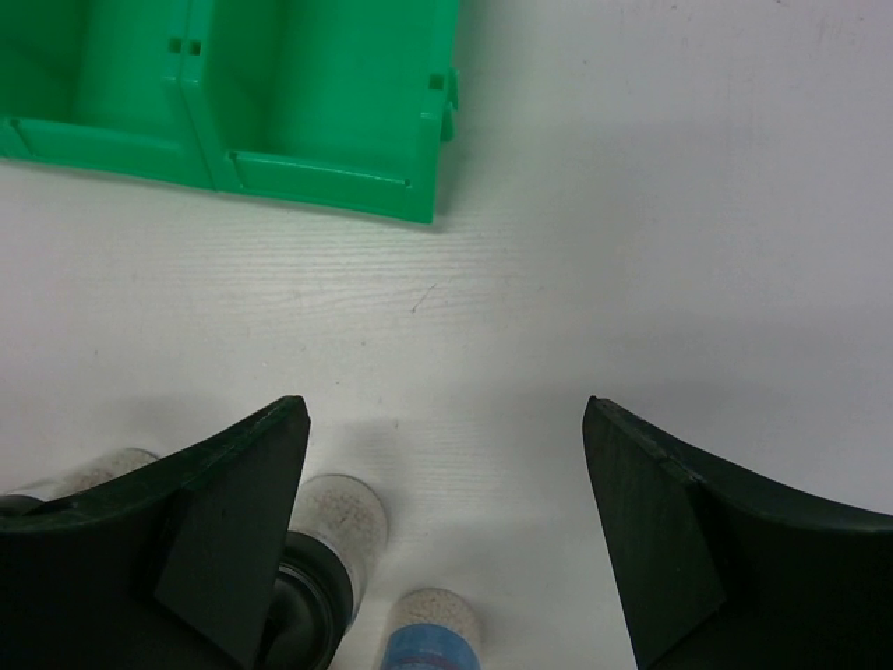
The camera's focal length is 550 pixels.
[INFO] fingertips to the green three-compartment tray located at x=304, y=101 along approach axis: 23 centimeters
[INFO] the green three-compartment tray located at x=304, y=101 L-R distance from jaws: Left: 8 centimeters
